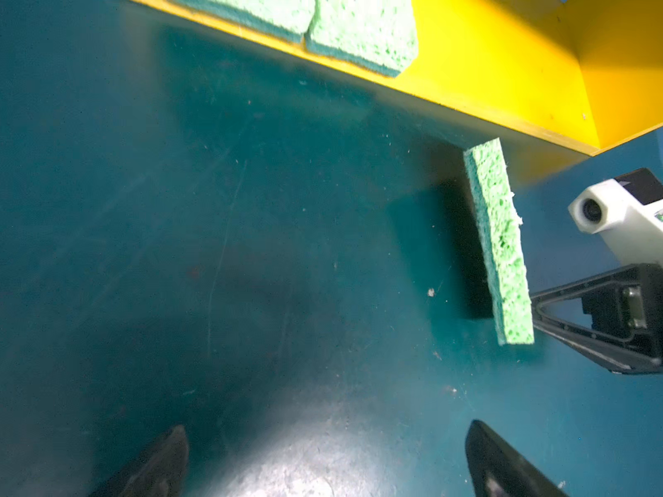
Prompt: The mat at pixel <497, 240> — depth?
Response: approximately 18.2 centimeters

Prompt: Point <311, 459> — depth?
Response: approximately 12.8 centimeters

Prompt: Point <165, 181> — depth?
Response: approximately 12.4 centimeters

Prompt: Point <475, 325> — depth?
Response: approximately 20.2 centimeters

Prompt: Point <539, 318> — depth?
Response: approximately 21.1 centimeters

